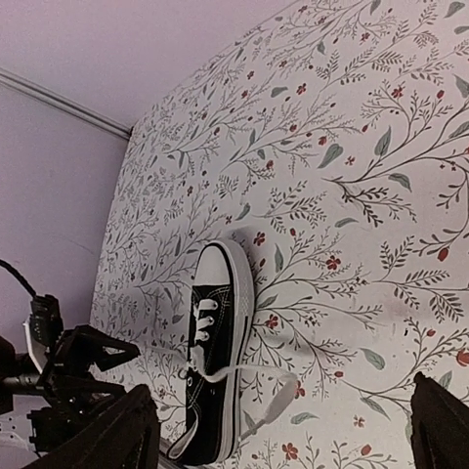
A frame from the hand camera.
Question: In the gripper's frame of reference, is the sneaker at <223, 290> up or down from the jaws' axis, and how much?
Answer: Move 107 millimetres down.

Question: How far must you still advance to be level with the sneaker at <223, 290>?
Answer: The sneaker at <223, 290>: 213 millimetres.

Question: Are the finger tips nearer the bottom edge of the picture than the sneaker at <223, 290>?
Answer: Yes.

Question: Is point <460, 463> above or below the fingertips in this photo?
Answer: In the photo, point <460, 463> is below the fingertips.

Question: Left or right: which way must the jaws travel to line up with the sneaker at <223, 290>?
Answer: I'd say left.

